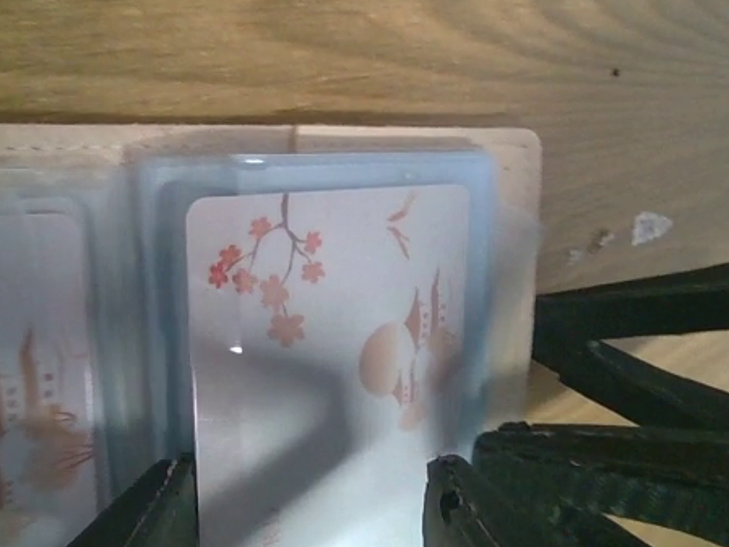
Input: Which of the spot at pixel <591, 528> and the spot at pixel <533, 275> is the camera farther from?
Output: the spot at pixel <533, 275>
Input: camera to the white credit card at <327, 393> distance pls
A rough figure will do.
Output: roughly 10 centimeters
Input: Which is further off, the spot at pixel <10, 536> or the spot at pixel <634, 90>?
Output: the spot at pixel <634, 90>
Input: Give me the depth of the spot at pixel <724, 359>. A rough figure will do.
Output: roughly 22 centimeters
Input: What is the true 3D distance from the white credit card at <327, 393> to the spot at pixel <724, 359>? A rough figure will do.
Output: roughly 17 centimeters
